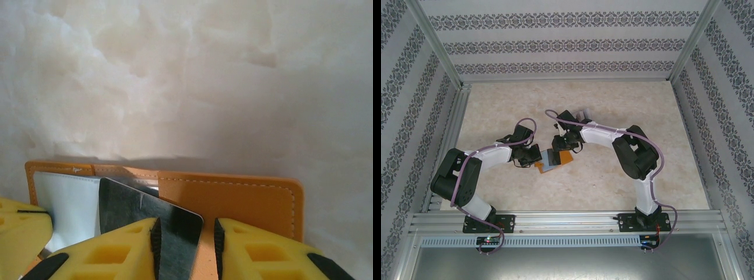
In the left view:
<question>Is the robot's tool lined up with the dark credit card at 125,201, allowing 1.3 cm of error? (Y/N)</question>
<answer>N</answer>
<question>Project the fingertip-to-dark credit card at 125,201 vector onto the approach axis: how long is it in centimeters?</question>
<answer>~2.0 cm</answer>
